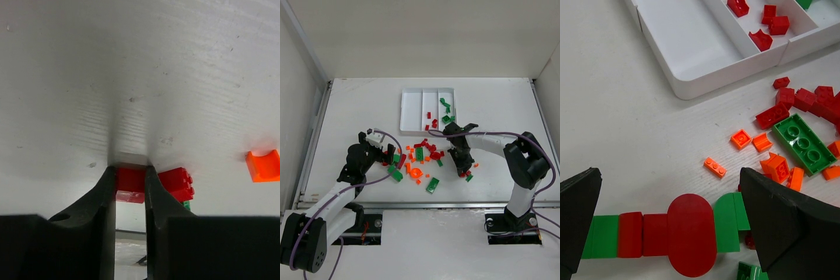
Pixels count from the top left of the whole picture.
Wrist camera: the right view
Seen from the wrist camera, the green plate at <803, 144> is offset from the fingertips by 140 millimetres right.
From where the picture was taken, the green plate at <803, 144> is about 247 millimetres away.
